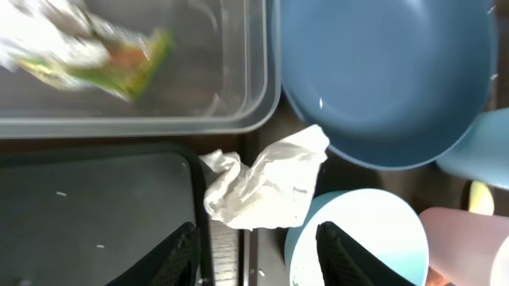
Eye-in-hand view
1. A list of the two items meant to run from left to right was accidentally written right to left. Which item heads that mistaken list, the pink cup at (467, 235) or the white tissue at (258, 197)?
The pink cup
2. Sweeping your eyes across the image from right to left, which do you reach first, the pink cup at (467, 235) or the white tissue at (258, 197)?
The pink cup
